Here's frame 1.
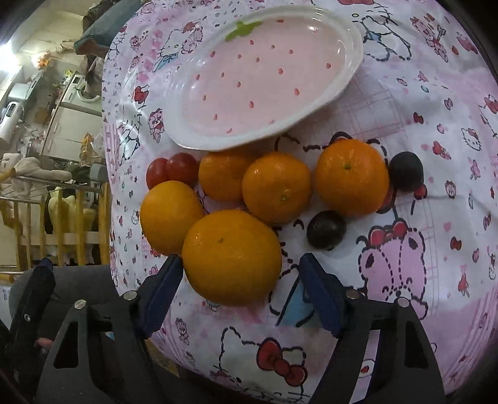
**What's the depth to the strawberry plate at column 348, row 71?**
roughly 0.082 m

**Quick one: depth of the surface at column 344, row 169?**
roughly 0.082 m

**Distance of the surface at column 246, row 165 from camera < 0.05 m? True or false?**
false

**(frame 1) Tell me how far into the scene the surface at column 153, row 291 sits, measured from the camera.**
roughly 0.076 m

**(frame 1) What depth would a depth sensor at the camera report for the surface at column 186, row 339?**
roughly 0.146 m

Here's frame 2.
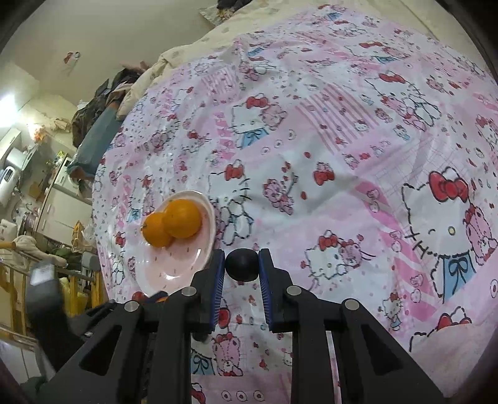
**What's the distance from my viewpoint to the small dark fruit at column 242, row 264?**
roughly 0.113 m

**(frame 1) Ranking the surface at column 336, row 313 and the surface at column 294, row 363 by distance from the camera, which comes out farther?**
the surface at column 294, row 363

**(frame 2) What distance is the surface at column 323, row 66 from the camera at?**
roughly 0.268 m

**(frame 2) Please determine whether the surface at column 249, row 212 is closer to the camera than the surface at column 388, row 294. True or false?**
false

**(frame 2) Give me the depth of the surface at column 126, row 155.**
roughly 0.546 m

